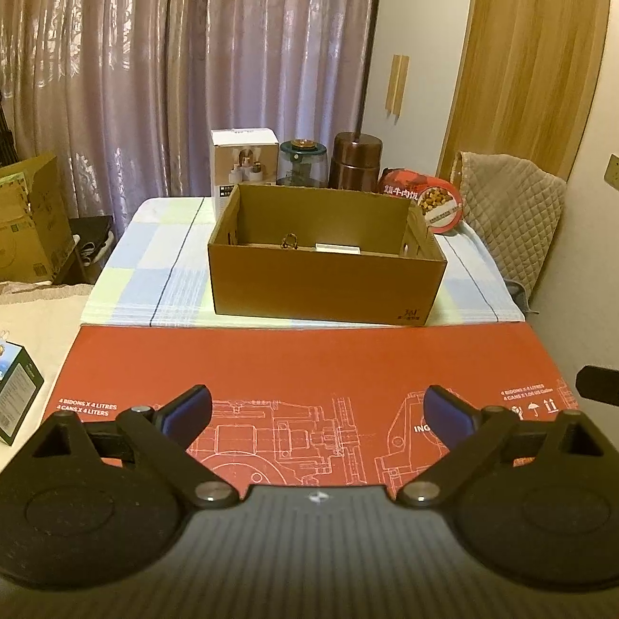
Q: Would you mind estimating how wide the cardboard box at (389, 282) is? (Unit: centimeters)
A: around 32.9 centimeters
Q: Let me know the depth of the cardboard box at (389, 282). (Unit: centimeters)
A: around 50.1 centimeters
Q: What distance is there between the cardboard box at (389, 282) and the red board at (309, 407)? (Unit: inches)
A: around 8.1 inches
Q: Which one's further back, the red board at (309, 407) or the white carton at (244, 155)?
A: the white carton
